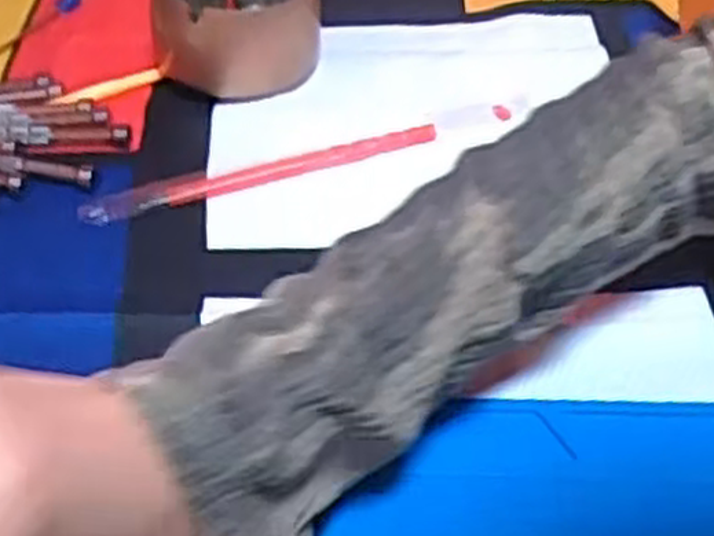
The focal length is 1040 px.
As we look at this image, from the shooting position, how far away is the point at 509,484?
36.1 centimetres

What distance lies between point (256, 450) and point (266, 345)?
3.2cm

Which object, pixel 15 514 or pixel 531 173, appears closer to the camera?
pixel 15 514

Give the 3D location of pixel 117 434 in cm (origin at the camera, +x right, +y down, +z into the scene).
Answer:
(-6.1, 4.3, 26.2)

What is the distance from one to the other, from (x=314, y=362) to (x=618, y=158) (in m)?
0.127

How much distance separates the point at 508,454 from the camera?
37.0 centimetres

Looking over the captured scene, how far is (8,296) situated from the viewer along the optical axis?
0.452 m

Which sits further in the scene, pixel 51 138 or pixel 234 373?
pixel 51 138

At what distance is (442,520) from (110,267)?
0.639 ft

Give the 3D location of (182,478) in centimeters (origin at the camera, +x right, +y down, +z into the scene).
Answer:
(-4.6, 5.5, 26.7)

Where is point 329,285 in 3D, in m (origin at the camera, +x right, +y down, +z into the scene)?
(-0.008, 0.005, 0.311)

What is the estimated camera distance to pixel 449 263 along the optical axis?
322mm

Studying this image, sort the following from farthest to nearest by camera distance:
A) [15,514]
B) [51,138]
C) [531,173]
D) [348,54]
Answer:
[348,54] > [51,138] > [531,173] > [15,514]

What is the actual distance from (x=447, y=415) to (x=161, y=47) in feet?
0.935

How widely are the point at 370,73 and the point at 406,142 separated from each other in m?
0.074

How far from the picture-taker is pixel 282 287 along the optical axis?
0.315 meters

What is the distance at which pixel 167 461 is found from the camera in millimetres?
266

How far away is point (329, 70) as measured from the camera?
56.9 cm

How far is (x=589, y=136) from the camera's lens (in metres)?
0.346

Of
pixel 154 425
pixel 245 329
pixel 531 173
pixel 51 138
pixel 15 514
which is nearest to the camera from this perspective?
pixel 15 514

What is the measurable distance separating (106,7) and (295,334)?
0.392m

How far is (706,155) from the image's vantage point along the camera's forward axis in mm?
357

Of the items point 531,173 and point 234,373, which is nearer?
point 234,373
